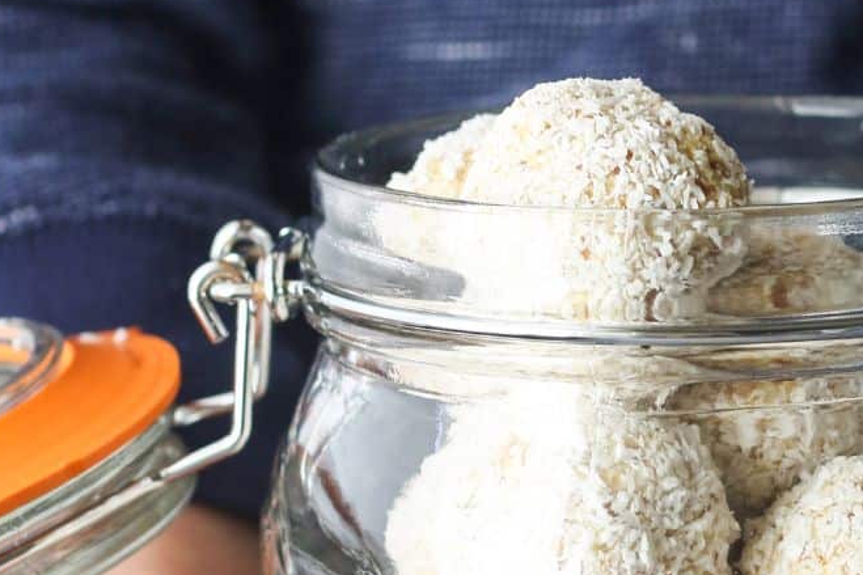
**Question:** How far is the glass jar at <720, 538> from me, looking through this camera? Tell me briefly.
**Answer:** The camera is 13.0 inches from the glass jar at <720, 538>.

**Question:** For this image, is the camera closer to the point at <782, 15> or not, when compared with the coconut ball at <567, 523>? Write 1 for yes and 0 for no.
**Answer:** 0

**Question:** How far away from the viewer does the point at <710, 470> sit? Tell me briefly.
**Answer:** The point at <710, 470> sits about 13.1 inches away.

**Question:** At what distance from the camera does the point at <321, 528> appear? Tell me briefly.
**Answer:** About 14.2 inches.

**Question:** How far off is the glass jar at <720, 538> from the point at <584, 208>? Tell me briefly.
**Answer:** It's about 1.7 inches.

